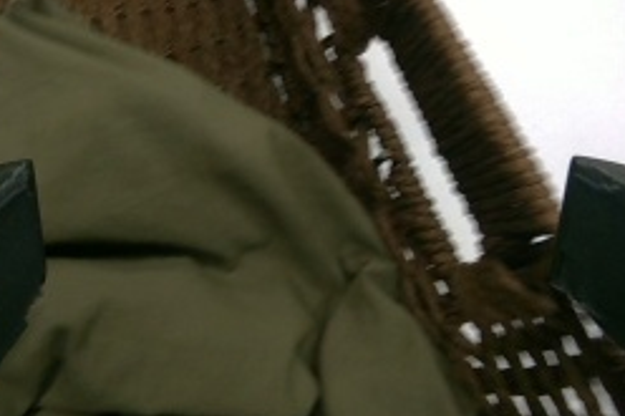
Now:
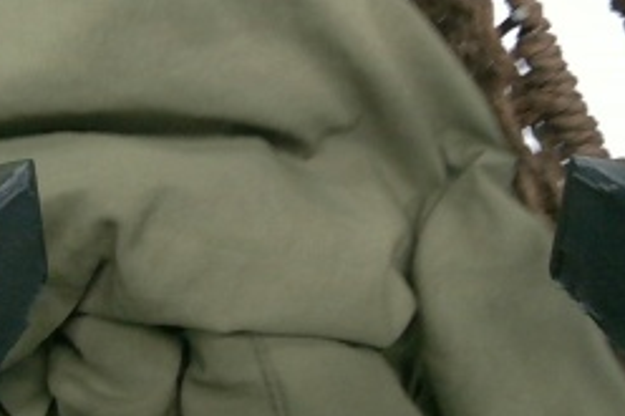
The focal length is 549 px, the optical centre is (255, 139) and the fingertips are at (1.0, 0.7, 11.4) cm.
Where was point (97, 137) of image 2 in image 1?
[53, 261]
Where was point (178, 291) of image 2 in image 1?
[115, 383]
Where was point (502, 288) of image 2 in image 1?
[383, 374]
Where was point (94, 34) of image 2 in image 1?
[54, 183]
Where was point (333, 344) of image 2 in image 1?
out of view
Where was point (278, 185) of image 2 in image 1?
[201, 294]
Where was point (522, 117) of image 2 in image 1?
[396, 232]
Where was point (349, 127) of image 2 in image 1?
[262, 244]
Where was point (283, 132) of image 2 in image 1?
[206, 251]
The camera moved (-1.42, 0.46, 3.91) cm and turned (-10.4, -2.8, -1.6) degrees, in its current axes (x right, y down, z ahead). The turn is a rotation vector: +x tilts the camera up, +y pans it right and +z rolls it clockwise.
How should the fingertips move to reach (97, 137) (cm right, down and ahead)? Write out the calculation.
Match in image 1: (53, 261)
Lens distortion: small
With the camera's turn undone = (53, 261) rotated by (10.4, 2.8, 1.6) degrees = (85, 153)
Shift in y = 153 - 137 = 16 px
Pixels from centre = 153 - 139 = 14 px
Depth = (focal length · move down - pixels from centre · move ahead) / shift = (549 · 0.46 - 14 · 3.91) / 16 = (252.54 - 54.74) / 16 = 197.8 / 16 = 12.4 cm
Right of the camera = (x - centre x) · depth / focal length = (97 - 255) · 12.4 / 549 = -3.6 cm
Down from the camera = (y - centre y) · depth / focal length = (137 - 139) · 12.4 / 549 = 0.0 cm
Offset = (right, down, depth) - fingertips = (-3.6, 0.0, 12.4) - (1.0, 0.7, 11.4) = (-4.6, -0.7, 1.0) cm
Between the fingers? maybe
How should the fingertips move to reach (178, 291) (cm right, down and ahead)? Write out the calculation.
Match in image 1: (115, 383)
Lens distortion: small
With the camera's turn undone = (115, 383) rotated by (10.4, 2.8, 1.6) degrees = (146, 266)
Shift in x = 146 - 178 = -32 px
Pixels from centre = 146 - 255 = -109 px
Depth = (focal length · move right - pixels from centre · move ahead) / shift = (549 · (-1.42) - (-109) · 3.91) / (-32) = (-779.58 - (-426.19)) / (-32) = -353.39 / (-32) = 11.0 cm
Right of the camera = (x - centre x) · depth / focal length = (178 - 255) · 11.0 / 549 = -1.5 cm
Down from the camera = (y - centre y) · depth / focal length = (291 - 139) · 11.0 / 549 = 3.0 cm
Offset = (right, down, depth) - fingertips = (-1.5, 3.0, 11.0) - (1.0, 0.7, 11.4) = (-2.5, 2.3, -0.4) cm
Between the fingers? no
